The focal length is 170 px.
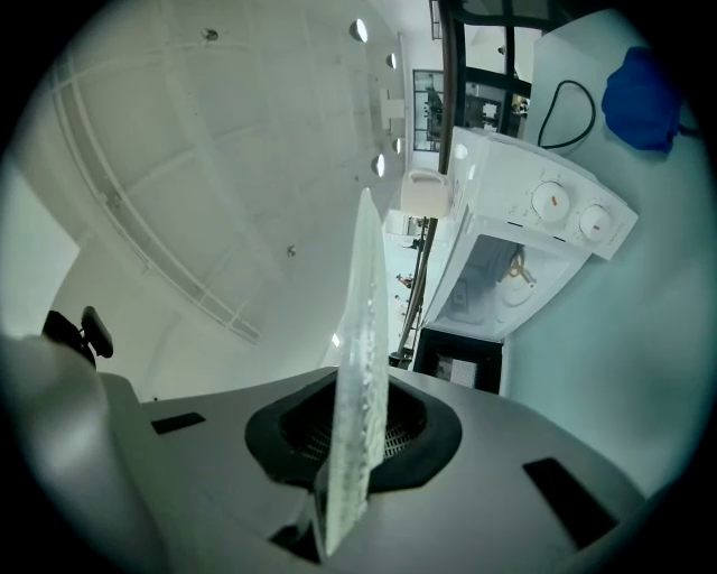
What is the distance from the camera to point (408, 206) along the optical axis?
30.7 cm

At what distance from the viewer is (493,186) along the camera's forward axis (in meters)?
0.150

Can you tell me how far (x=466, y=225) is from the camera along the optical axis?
20.8 cm

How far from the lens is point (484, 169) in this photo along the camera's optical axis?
0.141 metres

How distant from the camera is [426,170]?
0.811 feet

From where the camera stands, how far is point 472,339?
1.295 ft

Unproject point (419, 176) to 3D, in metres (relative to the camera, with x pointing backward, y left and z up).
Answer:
(-0.258, -0.106, 0.188)

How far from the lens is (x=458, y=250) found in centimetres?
24.1

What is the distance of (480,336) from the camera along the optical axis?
1.280ft

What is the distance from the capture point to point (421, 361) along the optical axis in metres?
0.394
